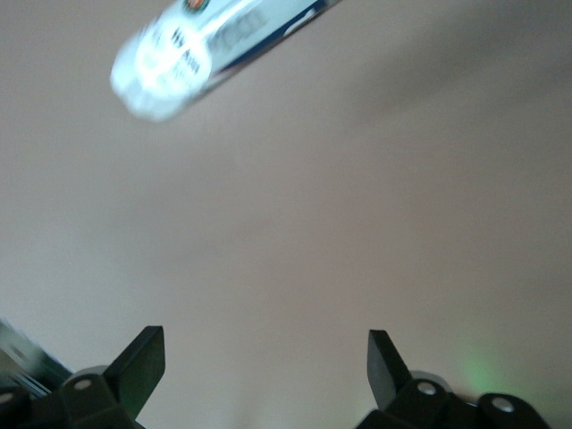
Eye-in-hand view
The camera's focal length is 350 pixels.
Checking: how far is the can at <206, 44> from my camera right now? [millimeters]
287 millimeters.
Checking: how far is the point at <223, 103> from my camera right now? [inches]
15.2 inches.
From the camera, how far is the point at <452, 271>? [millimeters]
458 millimeters.
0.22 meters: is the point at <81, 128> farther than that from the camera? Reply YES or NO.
YES.
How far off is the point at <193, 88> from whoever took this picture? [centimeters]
31.6 centimeters.
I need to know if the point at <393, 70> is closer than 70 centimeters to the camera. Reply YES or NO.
YES.
